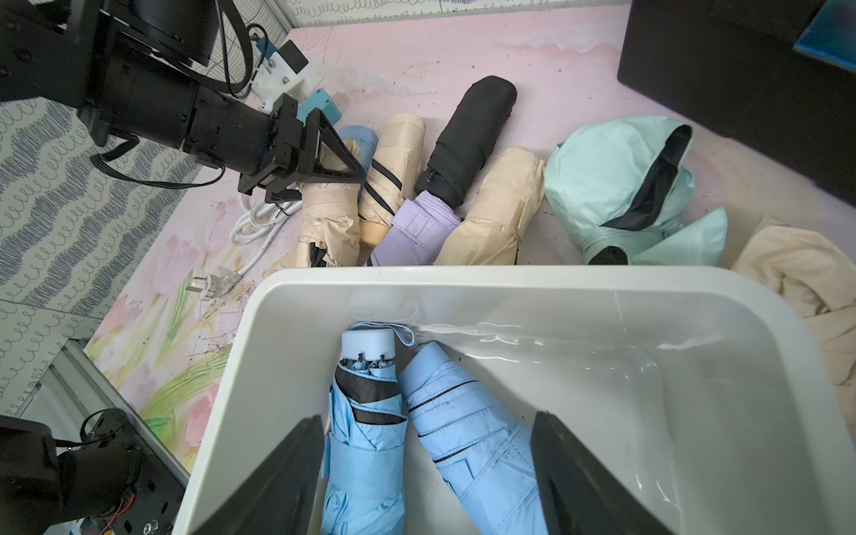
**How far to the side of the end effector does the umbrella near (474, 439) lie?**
My estimate is 3.7 centimetres to the right.

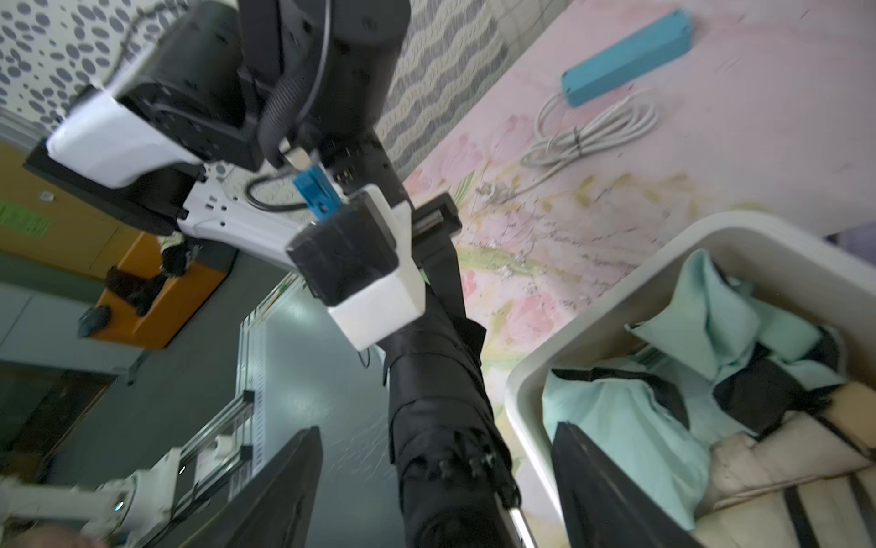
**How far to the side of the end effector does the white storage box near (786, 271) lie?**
My estimate is 22.2 centimetres to the right.

